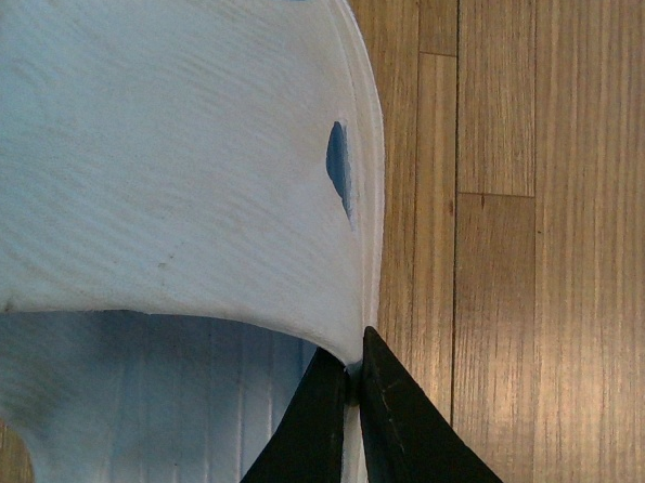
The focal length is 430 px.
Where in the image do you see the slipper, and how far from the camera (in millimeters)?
(176, 165), 72 millimeters

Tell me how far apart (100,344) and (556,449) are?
17.4 centimetres

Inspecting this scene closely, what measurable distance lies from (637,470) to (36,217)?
0.230 metres

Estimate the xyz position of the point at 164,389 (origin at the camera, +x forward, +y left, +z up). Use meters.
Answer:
(0.126, 0.047, -0.044)

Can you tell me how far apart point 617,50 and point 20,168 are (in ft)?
0.771

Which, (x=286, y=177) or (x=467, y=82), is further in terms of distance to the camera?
(x=467, y=82)

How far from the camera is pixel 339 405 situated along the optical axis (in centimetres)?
7.1

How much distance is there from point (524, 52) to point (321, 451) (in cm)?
18.9

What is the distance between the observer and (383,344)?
0.276 ft

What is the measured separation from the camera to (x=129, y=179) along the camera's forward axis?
6.9 centimetres

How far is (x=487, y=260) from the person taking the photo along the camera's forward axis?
17.3cm

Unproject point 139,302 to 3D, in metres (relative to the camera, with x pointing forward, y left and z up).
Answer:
(0.063, 0.027, -0.009)

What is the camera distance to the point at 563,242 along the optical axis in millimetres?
181

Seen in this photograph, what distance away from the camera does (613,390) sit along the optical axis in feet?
0.589

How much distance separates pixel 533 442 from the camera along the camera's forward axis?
0.171 meters

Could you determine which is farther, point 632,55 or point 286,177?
point 632,55

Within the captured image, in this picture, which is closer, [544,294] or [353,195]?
[353,195]

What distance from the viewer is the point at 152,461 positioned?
123mm
